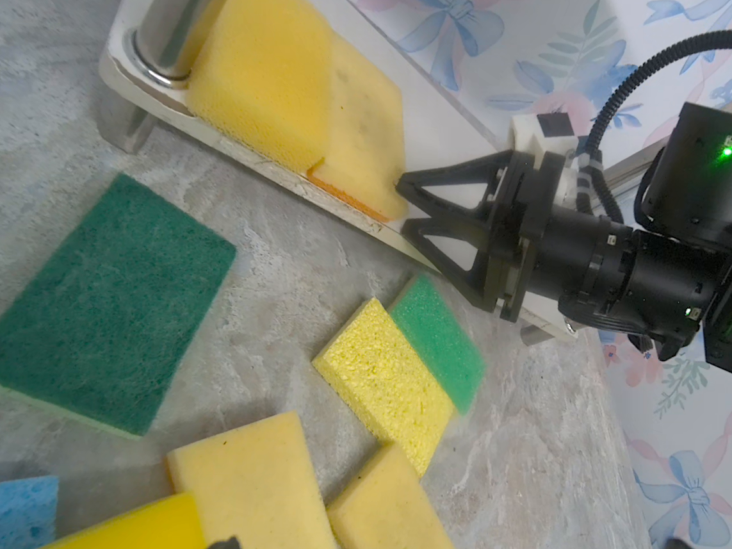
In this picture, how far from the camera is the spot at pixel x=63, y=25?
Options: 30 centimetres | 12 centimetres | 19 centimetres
30 centimetres
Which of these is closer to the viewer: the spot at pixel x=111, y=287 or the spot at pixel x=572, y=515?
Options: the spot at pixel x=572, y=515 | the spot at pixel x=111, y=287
the spot at pixel x=111, y=287
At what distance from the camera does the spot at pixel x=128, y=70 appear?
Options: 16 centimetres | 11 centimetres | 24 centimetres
24 centimetres
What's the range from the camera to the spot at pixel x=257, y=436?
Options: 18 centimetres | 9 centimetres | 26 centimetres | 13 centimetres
26 centimetres
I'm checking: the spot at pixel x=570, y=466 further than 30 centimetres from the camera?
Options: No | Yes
Yes
